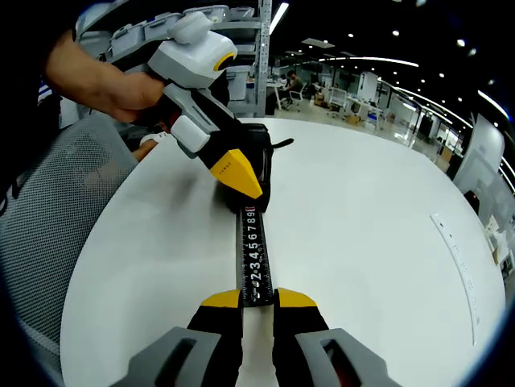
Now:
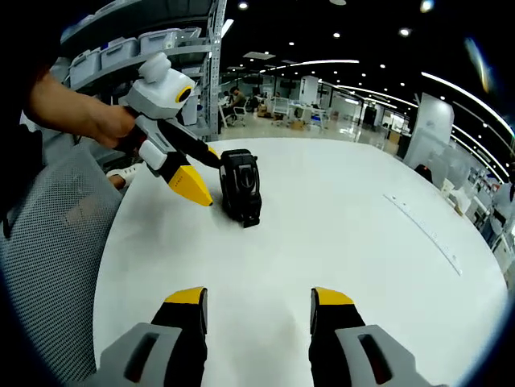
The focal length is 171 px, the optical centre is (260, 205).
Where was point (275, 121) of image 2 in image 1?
[331, 112]
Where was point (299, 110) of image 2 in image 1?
[356, 105]
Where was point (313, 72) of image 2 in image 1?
[373, 69]
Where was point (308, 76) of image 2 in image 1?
[368, 73]
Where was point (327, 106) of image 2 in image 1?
[385, 107]
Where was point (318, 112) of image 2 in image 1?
[375, 111]
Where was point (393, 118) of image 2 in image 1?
[448, 133]
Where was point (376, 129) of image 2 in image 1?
[430, 141]
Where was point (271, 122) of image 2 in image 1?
[327, 113]
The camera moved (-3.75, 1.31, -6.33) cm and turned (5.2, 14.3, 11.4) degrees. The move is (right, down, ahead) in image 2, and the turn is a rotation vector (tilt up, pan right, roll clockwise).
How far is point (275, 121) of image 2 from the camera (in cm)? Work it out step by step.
Same point in image 1: (331, 112)
Lens distortion: too large to triangulate
Depth by eye ≈ 441.6 cm
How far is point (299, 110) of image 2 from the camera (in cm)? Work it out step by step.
Same point in image 1: (356, 105)
Lens distortion: too large to triangulate
Depth by eye ≈ 430.7 cm
